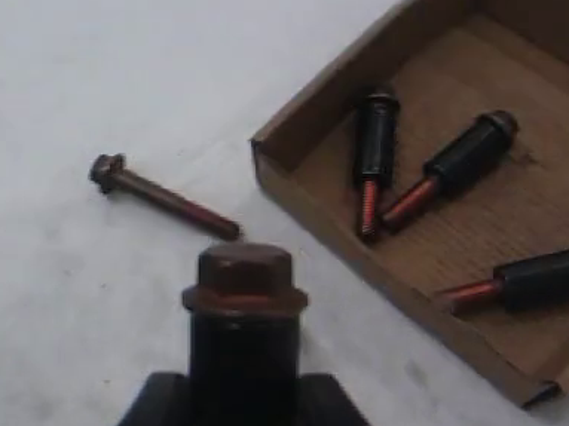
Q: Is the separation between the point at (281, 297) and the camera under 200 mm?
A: Yes
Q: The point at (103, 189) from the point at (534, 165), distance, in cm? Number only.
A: 19.5
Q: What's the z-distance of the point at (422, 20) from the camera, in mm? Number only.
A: 348
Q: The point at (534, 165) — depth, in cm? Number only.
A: 33.4
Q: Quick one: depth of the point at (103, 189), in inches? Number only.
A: 13.0
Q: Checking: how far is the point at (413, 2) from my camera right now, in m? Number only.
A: 0.334
